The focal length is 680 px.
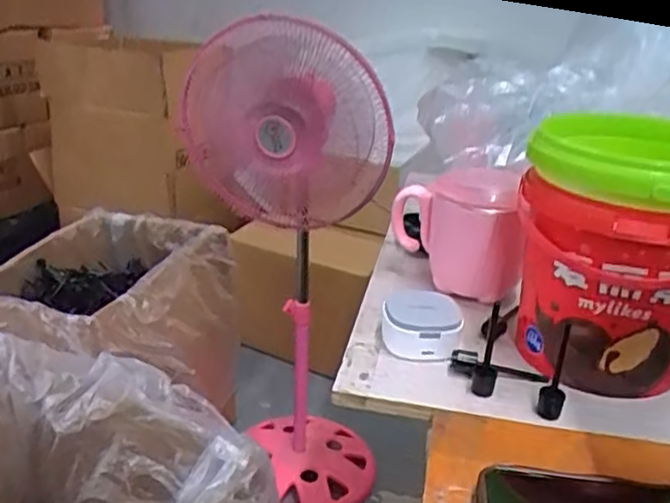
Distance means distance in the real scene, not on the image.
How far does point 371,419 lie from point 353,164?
62.5 centimetres

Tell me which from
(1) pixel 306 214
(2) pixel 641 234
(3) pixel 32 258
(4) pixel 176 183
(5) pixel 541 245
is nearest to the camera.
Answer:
(2) pixel 641 234

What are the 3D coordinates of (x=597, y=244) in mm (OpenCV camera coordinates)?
(150, -4, 395)

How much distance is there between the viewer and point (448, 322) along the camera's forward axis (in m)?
0.458

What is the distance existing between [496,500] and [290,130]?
65.5 cm

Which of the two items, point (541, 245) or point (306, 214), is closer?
point (541, 245)

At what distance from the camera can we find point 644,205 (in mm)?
380

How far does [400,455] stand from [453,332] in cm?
117.2

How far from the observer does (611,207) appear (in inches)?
14.98

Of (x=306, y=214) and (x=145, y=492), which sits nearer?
(x=145, y=492)

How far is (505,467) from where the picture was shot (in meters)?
0.348

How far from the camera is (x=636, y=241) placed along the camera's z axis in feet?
1.264

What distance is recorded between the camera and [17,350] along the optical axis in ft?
2.943

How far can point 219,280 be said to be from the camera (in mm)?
1342

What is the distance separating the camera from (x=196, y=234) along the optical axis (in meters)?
1.371

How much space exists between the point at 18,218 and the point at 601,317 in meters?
2.258

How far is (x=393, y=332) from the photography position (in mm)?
466

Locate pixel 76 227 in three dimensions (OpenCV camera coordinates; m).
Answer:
(-0.534, -0.049, 1.401)

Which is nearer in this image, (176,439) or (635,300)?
(635,300)

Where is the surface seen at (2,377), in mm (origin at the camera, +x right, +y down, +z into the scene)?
(-440, 167, 892)

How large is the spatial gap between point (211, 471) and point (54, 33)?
1.771 m

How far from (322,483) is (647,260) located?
1.035 meters

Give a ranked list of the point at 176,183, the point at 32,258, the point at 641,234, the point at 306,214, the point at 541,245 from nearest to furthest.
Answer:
the point at 641,234 → the point at 541,245 → the point at 306,214 → the point at 32,258 → the point at 176,183
